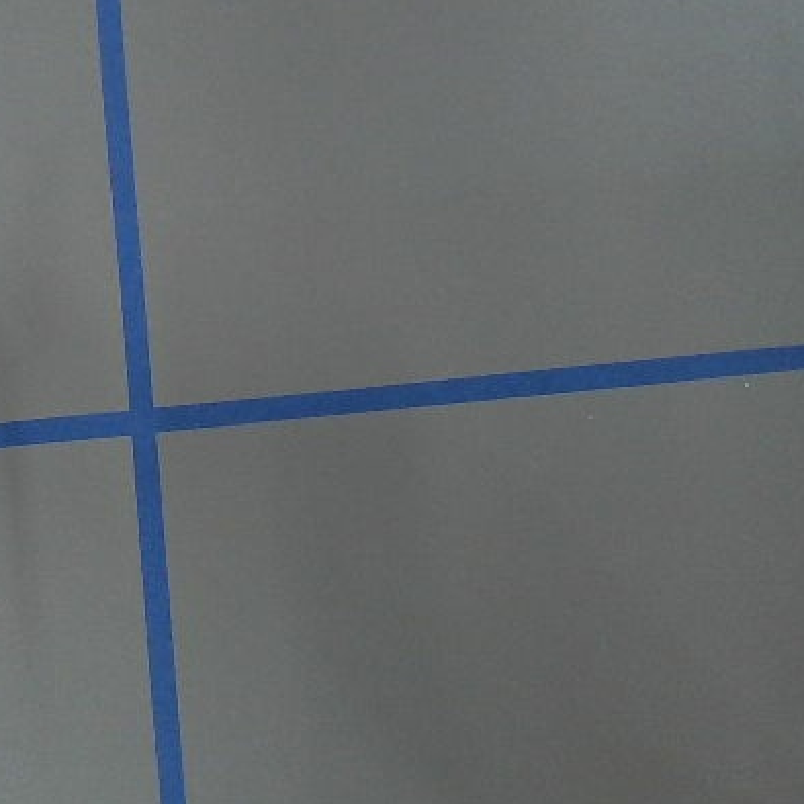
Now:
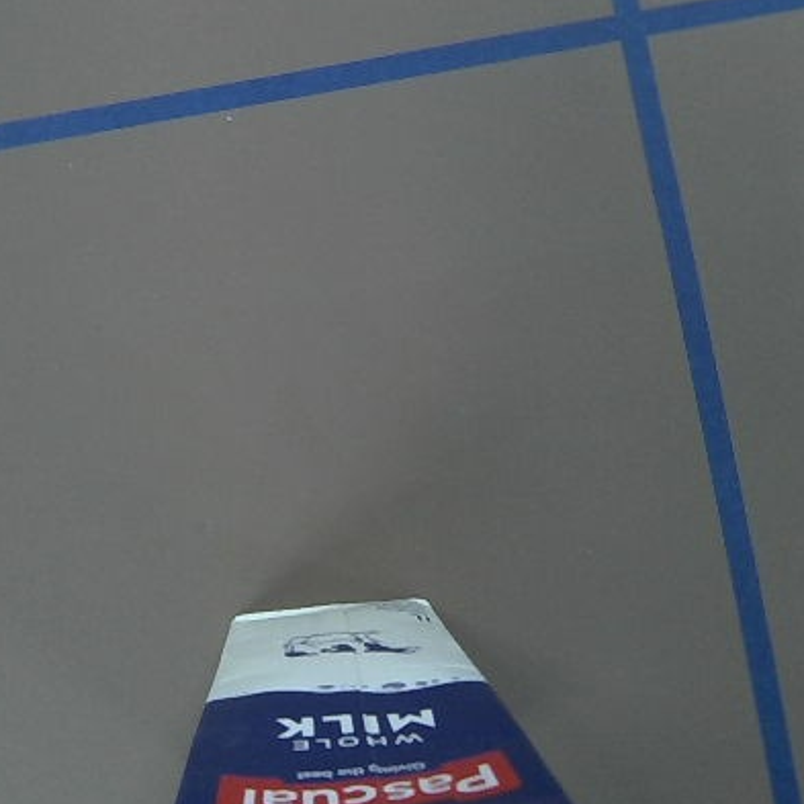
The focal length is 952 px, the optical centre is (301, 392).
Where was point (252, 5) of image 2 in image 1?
[775, 276]
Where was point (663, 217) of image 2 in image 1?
out of view
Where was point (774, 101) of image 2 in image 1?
out of view
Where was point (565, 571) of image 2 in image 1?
out of view
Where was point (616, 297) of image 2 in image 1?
out of view
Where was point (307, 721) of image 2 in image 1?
out of view
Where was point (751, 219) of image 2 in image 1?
out of view
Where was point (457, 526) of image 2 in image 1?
out of view
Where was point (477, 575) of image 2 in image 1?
out of view
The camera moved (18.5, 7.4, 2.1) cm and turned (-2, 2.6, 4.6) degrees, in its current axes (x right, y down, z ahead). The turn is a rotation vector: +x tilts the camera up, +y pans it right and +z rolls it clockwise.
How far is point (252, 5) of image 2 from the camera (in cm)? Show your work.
In image 1: (775, 276)
Lens distortion: small
Corrected for the turn = (775, 276) rotated by (2, -2.6, -4.6) degrees = (713, 210)
Parallax in x = 713 - 252 = 461 px
Pixels from centre = 713 - 301 = 412 px
Depth = (focal length * move right - pixels from centre * move ahead) / parallax = (952 * 18.5 - 412 * 2.1) / 461 = (17612 - 865.2) / 461 = 16746.8 / 461 = 36.3 cm
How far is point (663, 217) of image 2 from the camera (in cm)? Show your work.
In image 1: out of view, so can't triangulate
Estimated depth: about 36.2 cm
